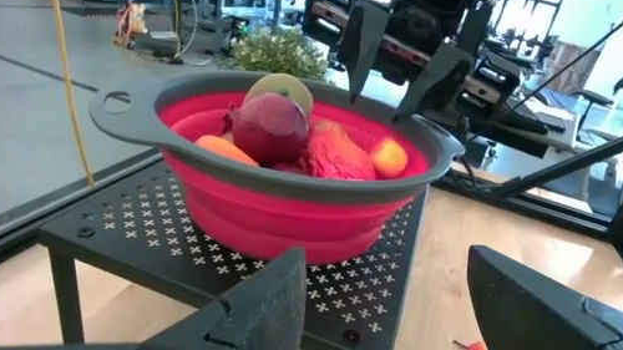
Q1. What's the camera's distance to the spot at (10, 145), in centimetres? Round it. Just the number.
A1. 225

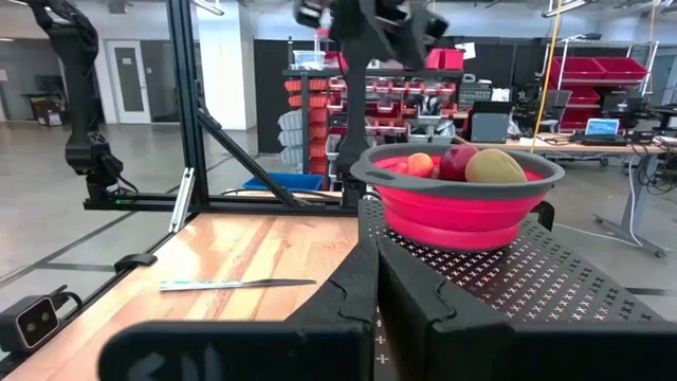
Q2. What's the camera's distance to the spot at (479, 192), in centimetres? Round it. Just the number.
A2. 27

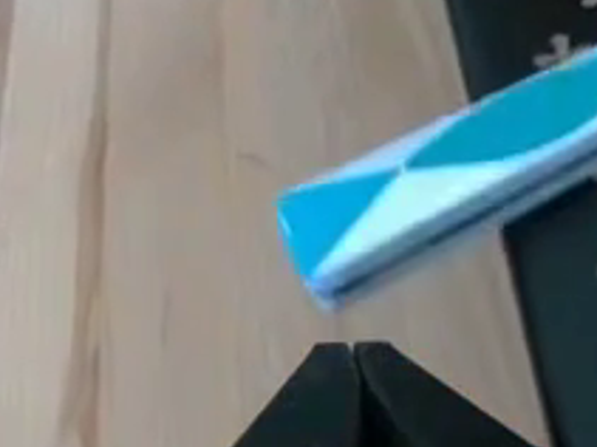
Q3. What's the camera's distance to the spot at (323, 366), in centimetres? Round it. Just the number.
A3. 10

